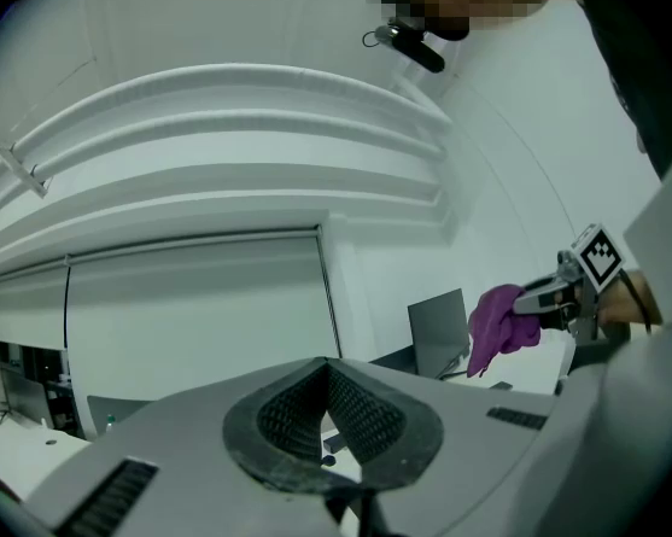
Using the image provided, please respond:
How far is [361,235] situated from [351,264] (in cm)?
20.5

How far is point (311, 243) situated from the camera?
3.607 ft

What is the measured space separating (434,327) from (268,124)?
1.105 m

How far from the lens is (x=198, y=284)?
799 mm

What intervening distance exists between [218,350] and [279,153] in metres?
1.055

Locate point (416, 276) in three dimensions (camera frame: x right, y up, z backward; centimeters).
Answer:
(50.4, -5.2, -108.6)

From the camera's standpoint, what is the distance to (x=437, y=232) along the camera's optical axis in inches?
51.50

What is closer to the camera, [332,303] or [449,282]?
[332,303]

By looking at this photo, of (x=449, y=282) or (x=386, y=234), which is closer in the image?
(x=386, y=234)

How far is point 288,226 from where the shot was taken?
1.038m

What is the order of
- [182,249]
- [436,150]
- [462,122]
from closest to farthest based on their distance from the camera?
[182,249] → [436,150] → [462,122]

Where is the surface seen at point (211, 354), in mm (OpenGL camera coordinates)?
(-605, -423, -729)

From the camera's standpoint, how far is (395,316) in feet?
3.092

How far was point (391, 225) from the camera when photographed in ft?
3.724

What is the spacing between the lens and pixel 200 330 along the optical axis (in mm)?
743

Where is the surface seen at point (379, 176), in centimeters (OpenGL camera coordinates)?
(28.1, 58.7, -108.3)

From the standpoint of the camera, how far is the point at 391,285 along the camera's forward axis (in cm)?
99.2

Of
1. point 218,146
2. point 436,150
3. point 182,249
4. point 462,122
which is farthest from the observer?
point 462,122

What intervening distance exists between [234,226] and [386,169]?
100.1 cm

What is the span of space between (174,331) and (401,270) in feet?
4.196

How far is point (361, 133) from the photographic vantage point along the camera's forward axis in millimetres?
743

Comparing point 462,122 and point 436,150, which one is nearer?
point 436,150

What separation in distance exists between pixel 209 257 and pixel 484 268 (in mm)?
1773
